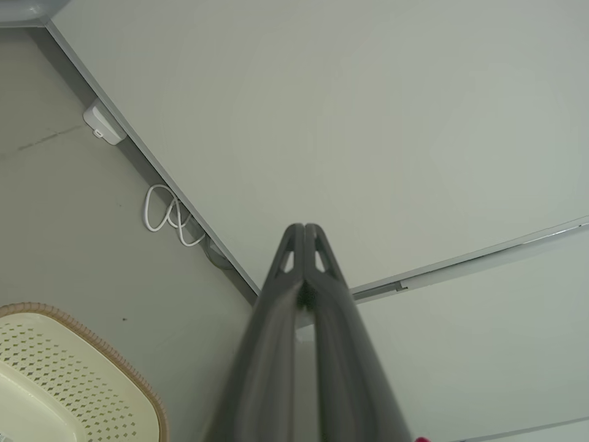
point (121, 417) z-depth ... 17 inches.
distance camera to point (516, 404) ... 47 inches.
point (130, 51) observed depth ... 24 inches.
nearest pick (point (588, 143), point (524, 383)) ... Point (588, 143).
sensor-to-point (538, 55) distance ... 21 inches.
